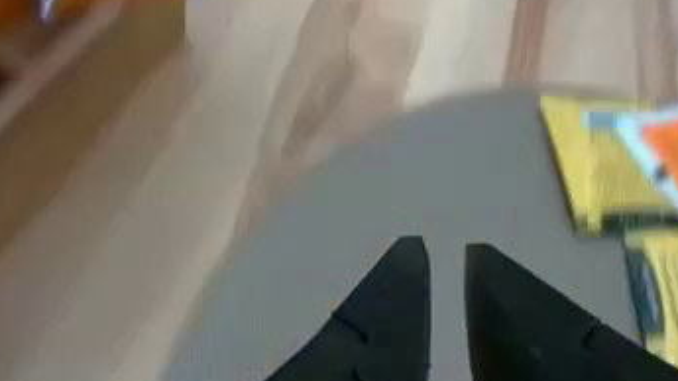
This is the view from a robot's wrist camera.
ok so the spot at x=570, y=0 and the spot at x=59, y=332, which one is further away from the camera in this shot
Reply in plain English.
That's the spot at x=570, y=0.
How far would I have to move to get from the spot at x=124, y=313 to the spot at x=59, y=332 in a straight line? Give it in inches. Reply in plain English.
My estimate is 0.8 inches.
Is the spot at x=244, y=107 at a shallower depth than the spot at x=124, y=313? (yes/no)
no
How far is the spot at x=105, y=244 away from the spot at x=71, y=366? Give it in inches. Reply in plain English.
It's about 1.7 inches.
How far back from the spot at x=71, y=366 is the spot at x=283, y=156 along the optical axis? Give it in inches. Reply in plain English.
Roughly 2.2 inches.
